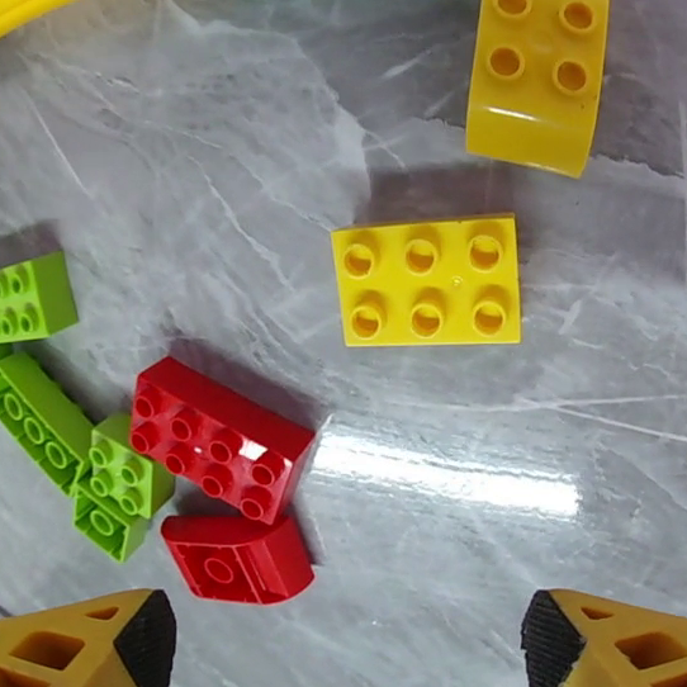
Is it accurate to tell a viewer of this photo that the red lego near <212, 436> sits on the right side of the yellow lego near <544, 19>?

no

Which way do you tap the red lego near <212, 436>, left or right in this view, to open the gap between it and the yellow lego near <544, 19>?

left

If depth keying removed only the more distant of the red lego near <212, 436> and the yellow lego near <544, 19>, would the yellow lego near <544, 19> disappear from the picture?

no

If the yellow lego near <544, 19> is ranked as less distant from the camera than the red lego near <212, 436>, is that ranking correct or wrong?

correct

